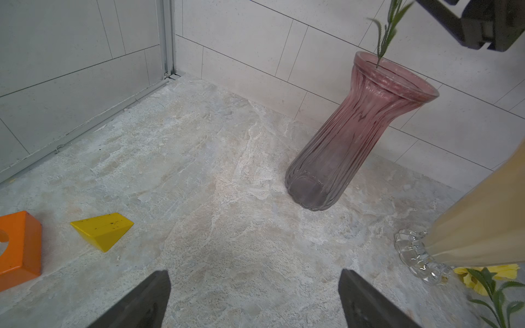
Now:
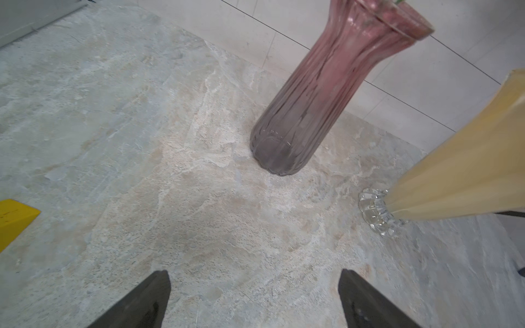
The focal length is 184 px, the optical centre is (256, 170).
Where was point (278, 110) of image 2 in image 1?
[310, 153]
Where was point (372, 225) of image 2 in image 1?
[412, 269]
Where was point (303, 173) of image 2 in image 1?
[334, 210]
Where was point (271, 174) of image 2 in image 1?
[304, 208]
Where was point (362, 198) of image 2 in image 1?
[398, 239]
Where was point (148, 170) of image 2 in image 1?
[204, 199]
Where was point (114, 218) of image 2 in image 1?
[180, 234]
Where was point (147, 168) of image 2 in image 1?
[204, 197]
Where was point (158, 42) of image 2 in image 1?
[215, 103]
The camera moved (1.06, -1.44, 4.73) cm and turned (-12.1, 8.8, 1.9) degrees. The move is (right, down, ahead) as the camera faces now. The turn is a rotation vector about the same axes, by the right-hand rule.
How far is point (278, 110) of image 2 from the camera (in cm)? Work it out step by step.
Same point in image 1: (310, 153)
Lens distortion: small
Corrected for the turn = (310, 153) rotated by (12.1, -8.8, -1.9) degrees = (281, 112)
Shift in x = 281 - 278 = 3 px, too small to triangulate
Estimated depth ≈ 23.7 cm
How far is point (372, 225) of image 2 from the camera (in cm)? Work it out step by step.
Same point in image 1: (412, 269)
Lens distortion: small, but non-square pixels can throw off triangulation
Estimated depth ≈ 31.2 cm
